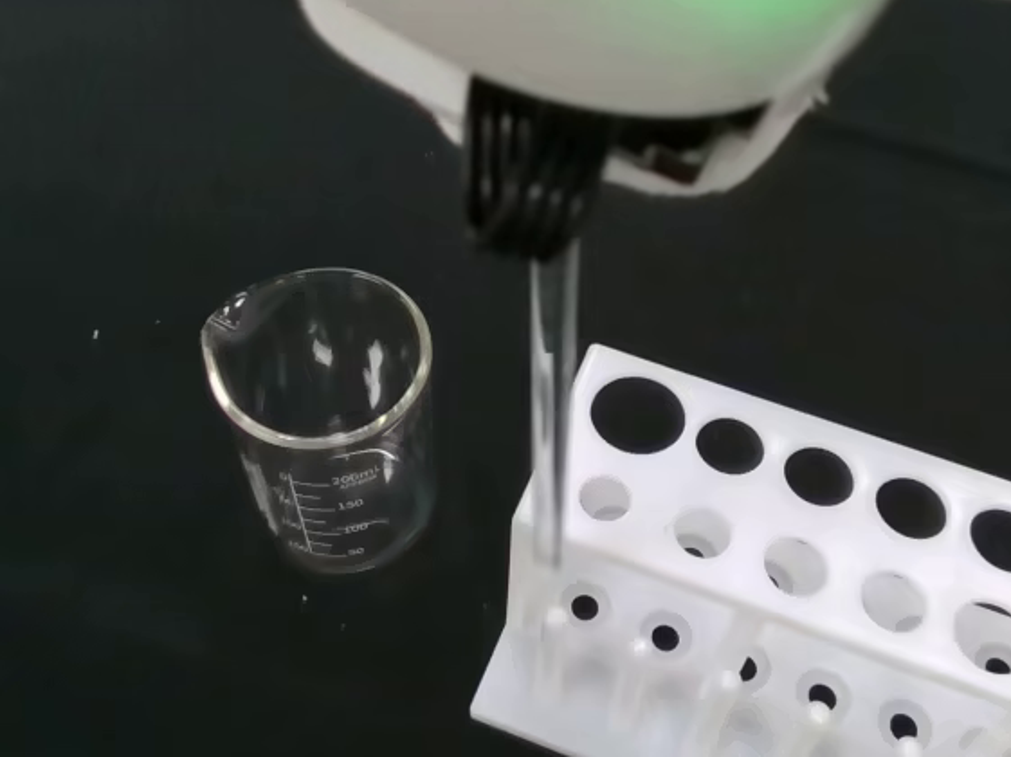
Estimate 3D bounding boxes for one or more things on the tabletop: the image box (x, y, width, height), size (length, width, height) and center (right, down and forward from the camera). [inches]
clear glass beaker: [200, 269, 236, 304], [2.6, 2.6, 3.8], [-2.3, 0.7, 15.3] in

